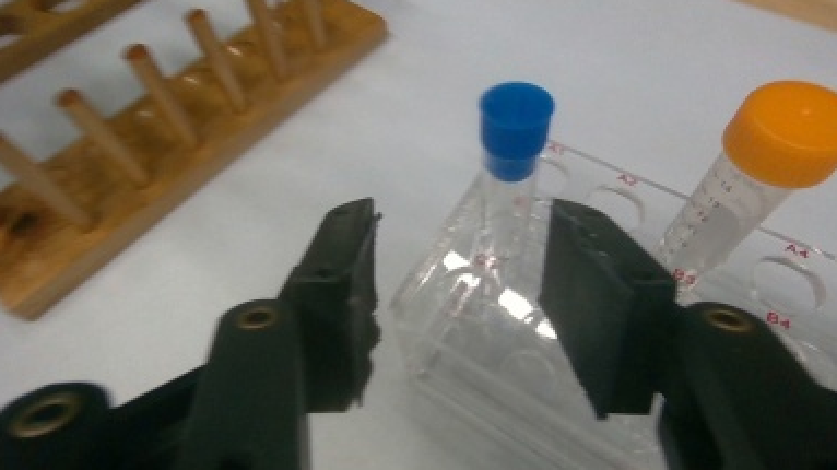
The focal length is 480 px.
**If the blue cap at <516, 103> rolls and bumps the orange cap at <796, 130>, does the orange cap at <796, 130> get pushed right or left as the camera sees it? Format: JSON**
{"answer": "right"}

**If I poke the right side of the orange cap at <796, 130>, as seen in the image, does it move closer to the blue cap at <516, 103>? Format: JSON**
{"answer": "yes"}

